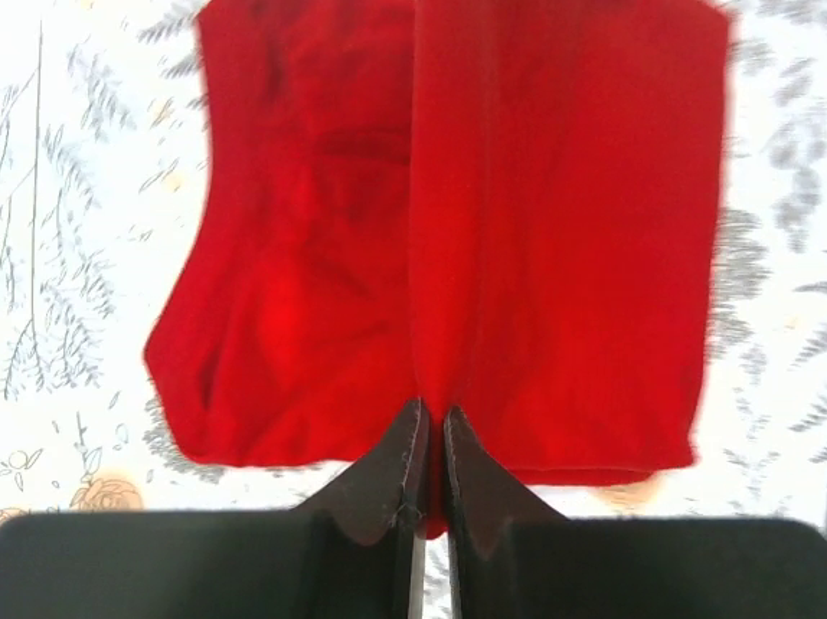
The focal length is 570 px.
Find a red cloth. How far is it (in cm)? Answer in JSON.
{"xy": [533, 140], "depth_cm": 25.3}
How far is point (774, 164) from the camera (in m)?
0.290
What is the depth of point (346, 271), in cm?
25.2
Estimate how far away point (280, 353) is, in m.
0.248
